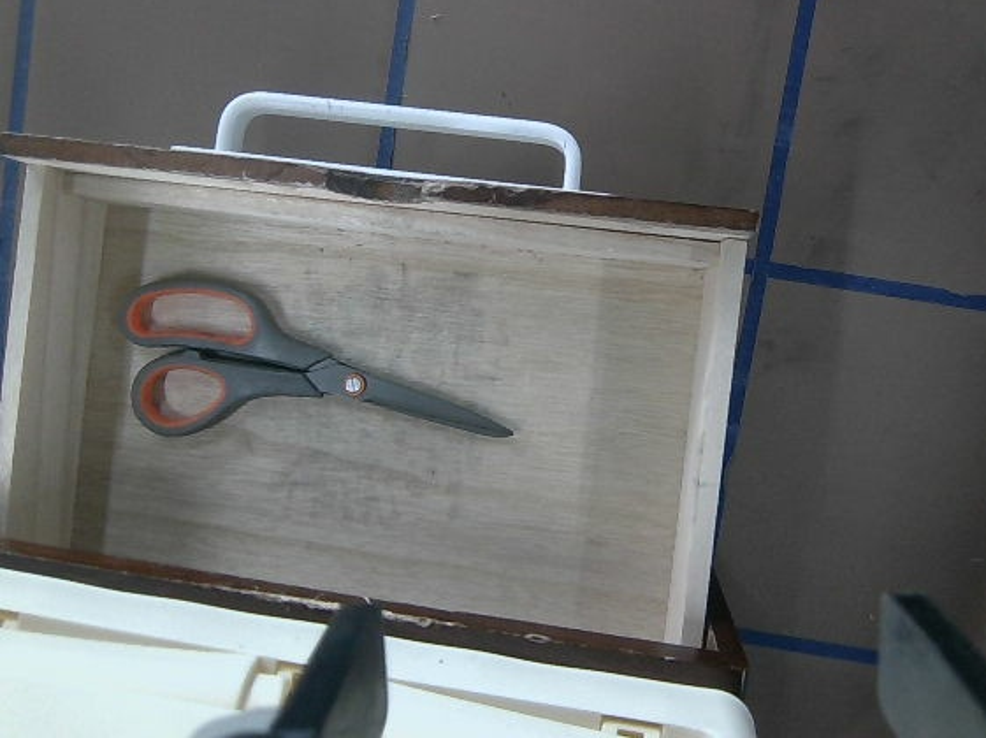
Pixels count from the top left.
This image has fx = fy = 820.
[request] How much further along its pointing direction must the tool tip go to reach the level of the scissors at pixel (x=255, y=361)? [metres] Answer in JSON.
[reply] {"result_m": 0.239}
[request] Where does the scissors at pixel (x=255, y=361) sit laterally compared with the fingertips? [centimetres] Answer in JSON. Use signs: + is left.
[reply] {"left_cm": 16.6}
